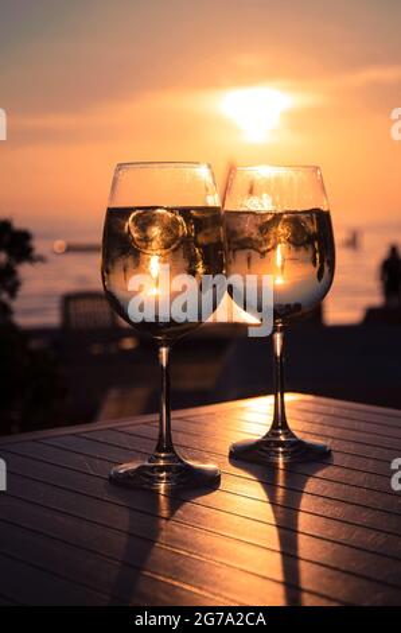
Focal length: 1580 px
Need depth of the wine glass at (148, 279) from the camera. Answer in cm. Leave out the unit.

97.8

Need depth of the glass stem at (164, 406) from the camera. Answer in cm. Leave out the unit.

101.9

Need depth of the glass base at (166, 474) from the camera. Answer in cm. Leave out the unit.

100.3

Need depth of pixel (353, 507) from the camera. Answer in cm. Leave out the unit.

93.9

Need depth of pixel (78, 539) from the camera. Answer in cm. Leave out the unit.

87.6

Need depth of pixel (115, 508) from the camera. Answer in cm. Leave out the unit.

93.8

